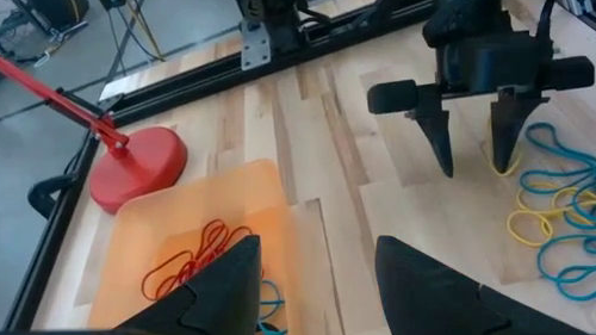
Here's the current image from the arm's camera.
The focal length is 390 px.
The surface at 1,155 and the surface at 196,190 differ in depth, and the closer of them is the surface at 196,190.
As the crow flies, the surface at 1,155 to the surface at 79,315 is 2920 millimetres.
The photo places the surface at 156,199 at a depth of 419 millimetres.
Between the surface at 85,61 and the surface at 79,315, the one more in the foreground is the surface at 79,315.
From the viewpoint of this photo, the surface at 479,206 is 361 millimetres away.
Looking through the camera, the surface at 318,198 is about 426 millimetres away.
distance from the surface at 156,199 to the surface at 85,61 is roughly 3434 millimetres
